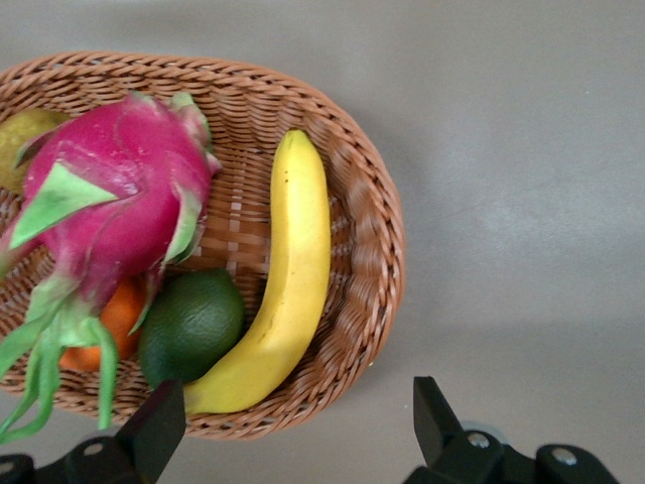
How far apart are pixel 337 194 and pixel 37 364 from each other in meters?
0.211

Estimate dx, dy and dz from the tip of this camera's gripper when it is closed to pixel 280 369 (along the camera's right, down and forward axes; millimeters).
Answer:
(-17, 20, 82)

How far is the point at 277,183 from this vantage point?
0.261m

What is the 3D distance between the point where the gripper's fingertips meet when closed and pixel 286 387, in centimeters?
10.0

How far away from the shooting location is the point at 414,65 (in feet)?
0.990

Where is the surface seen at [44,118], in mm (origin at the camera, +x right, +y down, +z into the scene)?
(-196, -87, 270)

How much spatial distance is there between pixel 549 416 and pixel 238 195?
0.953ft

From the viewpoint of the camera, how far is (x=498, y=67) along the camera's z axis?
0.295 metres

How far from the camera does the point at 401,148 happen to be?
0.302 m

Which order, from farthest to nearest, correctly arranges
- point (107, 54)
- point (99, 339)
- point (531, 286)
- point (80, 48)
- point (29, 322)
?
point (80, 48), point (531, 286), point (107, 54), point (99, 339), point (29, 322)

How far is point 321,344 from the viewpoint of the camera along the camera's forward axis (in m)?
0.265

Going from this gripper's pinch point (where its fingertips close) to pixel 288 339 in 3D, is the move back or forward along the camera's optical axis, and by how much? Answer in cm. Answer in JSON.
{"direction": "forward", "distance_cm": 8.5}

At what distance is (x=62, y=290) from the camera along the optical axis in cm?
21.1

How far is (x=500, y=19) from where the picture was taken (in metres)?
0.295

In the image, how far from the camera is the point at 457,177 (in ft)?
0.977

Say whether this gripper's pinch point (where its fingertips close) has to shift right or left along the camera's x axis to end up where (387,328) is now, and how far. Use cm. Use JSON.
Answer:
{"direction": "right", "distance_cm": 4.9}

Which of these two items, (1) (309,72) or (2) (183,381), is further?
(1) (309,72)

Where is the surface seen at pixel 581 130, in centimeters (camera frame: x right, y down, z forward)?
(19.1, -8.4, 28.8)

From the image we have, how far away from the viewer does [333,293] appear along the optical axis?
0.287 metres

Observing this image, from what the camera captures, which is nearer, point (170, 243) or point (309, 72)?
point (170, 243)

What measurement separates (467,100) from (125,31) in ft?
0.947

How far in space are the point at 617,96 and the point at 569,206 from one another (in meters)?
0.088

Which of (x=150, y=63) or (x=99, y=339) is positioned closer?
(x=99, y=339)

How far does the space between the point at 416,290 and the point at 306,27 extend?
0.743 ft

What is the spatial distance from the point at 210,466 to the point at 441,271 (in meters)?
0.246

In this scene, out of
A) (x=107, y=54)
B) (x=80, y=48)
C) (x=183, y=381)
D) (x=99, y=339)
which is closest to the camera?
(x=99, y=339)

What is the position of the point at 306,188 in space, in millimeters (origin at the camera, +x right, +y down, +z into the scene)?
(-12, -36, 256)
